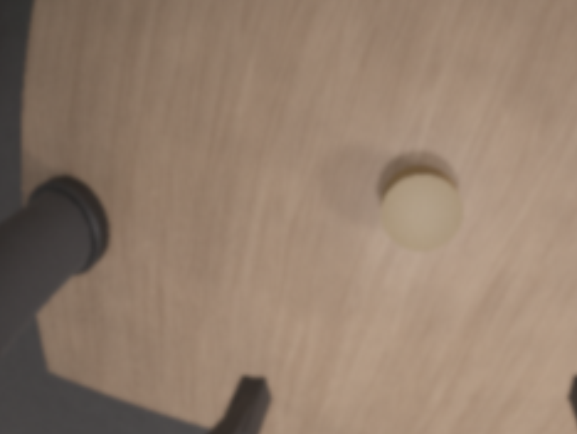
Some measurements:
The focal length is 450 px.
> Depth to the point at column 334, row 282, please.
35.6cm
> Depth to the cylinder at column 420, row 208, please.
29.2cm
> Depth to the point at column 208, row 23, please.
29.7cm
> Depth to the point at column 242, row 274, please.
37.0cm
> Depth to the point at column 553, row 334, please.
33.3cm
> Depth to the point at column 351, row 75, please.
29.2cm
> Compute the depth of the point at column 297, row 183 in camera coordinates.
33.0cm
